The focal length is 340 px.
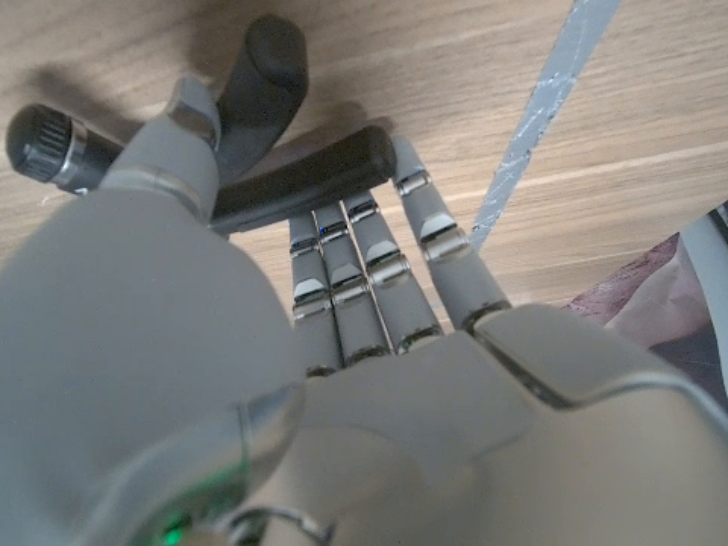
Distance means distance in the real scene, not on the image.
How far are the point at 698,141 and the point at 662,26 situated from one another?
0.119 meters

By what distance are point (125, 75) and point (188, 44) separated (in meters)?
0.028

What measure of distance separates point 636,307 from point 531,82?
1.969 ft

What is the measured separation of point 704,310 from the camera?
565mm

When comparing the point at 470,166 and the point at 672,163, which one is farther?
the point at 672,163

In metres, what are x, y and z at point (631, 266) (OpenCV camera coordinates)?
(0.450, -0.010, 0.602)

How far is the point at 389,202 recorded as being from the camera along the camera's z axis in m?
0.225

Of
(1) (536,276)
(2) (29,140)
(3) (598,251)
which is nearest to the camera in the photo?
(2) (29,140)

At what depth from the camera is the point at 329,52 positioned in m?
0.130

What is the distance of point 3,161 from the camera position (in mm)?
143

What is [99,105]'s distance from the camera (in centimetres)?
13.0

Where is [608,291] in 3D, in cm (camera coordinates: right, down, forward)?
(42.8, 3.2, 62.2)

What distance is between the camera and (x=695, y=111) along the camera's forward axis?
20.0 cm

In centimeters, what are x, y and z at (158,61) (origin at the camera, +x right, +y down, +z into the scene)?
(-7.5, -7.1, 12.0)

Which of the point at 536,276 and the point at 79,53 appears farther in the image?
the point at 536,276

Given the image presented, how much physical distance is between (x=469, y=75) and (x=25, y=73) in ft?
0.560

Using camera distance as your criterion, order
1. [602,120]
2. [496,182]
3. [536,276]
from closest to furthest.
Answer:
[602,120], [496,182], [536,276]

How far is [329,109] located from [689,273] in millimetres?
684

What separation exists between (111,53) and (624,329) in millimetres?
753

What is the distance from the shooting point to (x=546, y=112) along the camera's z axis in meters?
0.180

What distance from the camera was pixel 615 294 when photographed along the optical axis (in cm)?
62.0

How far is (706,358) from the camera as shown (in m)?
0.555
